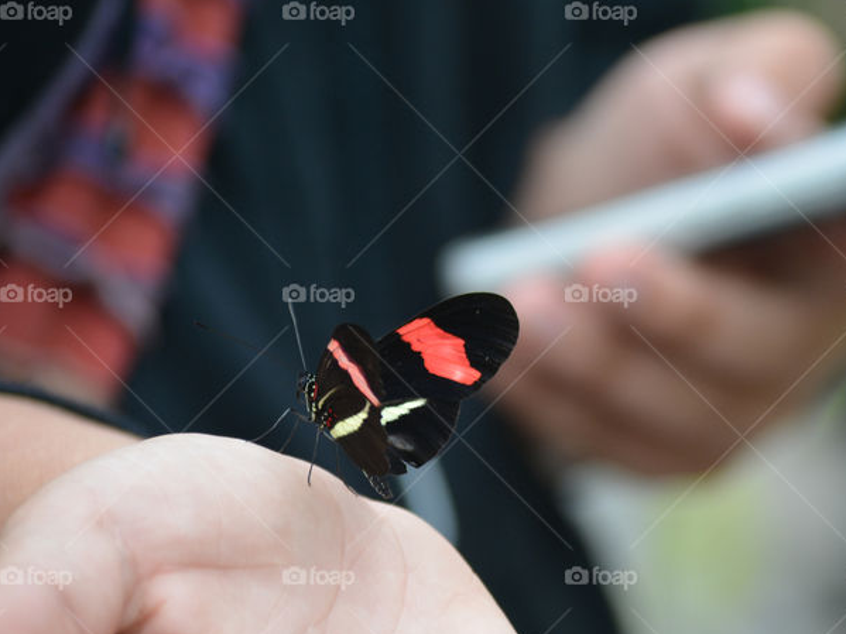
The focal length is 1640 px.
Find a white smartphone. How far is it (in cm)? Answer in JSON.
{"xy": [824, 178], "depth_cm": 32.6}
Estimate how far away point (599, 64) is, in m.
0.379
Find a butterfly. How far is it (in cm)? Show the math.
Position in the image: (406, 381)
Edges: (329, 435), (510, 308)
Apparent size = sqrt((510 - 329)^2 + (435 - 308)^2) = 221 px
True size: about 3.3 cm
Depth = focal length * true size / apparent size = 1640 * 3.3 / 221 = 24.5 cm
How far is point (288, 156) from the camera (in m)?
0.308
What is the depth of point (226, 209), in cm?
30.3
